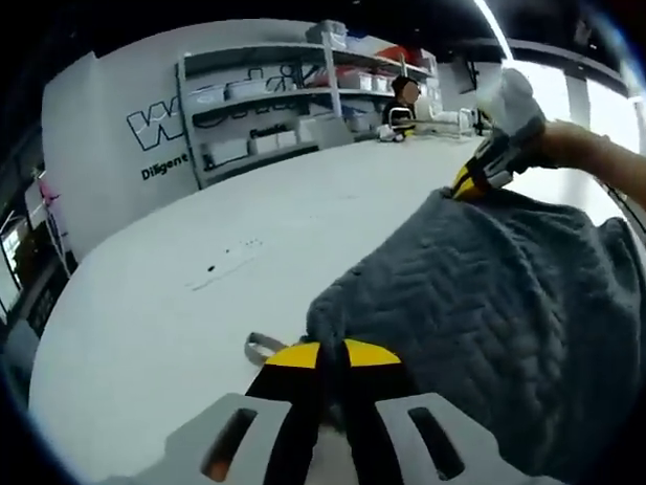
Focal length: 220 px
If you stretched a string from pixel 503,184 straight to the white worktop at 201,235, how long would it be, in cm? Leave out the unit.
43.2
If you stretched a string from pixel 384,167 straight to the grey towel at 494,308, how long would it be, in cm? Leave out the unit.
44.5
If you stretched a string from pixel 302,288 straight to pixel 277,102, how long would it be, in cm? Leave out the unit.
281.1
